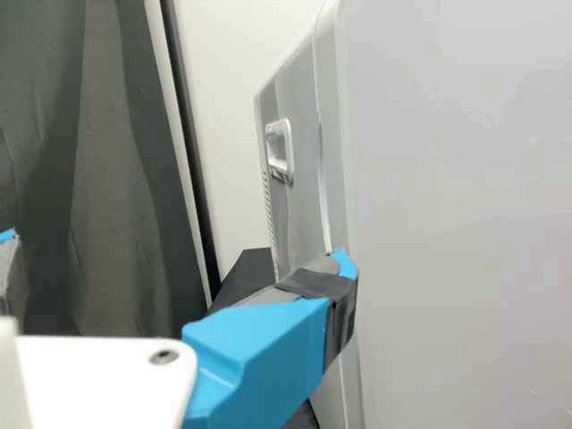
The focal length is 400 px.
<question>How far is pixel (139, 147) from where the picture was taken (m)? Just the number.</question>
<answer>0.723</answer>
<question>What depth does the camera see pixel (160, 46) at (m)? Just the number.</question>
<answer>0.773</answer>
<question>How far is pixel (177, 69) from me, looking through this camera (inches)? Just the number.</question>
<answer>30.8</answer>
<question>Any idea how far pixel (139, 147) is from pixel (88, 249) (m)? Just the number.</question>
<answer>0.218</answer>
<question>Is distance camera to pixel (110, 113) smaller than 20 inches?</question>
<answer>no</answer>
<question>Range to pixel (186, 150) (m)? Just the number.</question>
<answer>0.817</answer>
